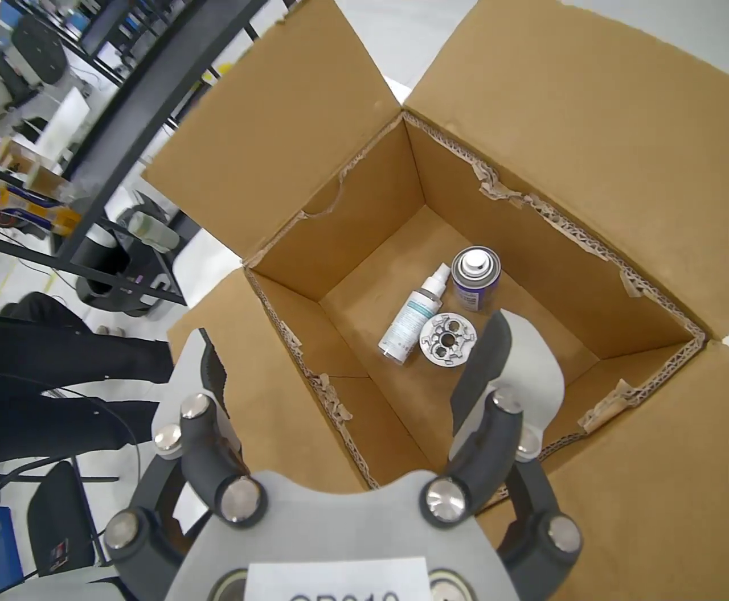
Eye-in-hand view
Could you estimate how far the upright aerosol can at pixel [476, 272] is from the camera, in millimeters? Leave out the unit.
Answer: 258
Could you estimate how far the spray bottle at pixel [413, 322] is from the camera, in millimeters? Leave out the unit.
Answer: 329
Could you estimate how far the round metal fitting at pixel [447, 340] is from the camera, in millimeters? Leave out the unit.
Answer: 294
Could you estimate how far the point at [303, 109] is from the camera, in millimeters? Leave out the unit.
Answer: 250
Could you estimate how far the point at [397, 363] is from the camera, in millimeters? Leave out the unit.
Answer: 358
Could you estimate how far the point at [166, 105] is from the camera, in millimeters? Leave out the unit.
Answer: 501
